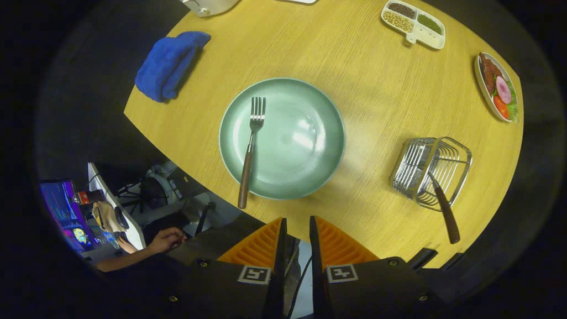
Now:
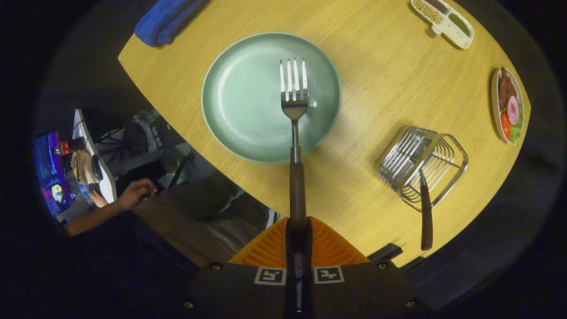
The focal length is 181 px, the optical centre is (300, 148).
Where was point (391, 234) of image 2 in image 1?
[422, 239]
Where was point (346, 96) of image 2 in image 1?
[348, 126]
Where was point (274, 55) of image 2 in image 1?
[276, 100]
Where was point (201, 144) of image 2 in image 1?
[225, 190]
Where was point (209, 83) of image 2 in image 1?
[224, 134]
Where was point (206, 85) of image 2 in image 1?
[222, 137]
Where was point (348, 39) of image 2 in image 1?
[337, 72]
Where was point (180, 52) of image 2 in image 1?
[187, 106]
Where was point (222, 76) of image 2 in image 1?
[234, 127]
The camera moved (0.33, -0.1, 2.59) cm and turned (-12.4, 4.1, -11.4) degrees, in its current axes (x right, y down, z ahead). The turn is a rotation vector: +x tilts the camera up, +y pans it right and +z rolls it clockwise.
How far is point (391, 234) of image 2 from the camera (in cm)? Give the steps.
In image 1: (422, 239)
Lens distortion: too large to triangulate
Depth ≈ 30.7 cm
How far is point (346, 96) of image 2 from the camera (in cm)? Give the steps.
In image 1: (348, 126)
Lens distortion: too large to triangulate
Depth ≈ 25.2 cm
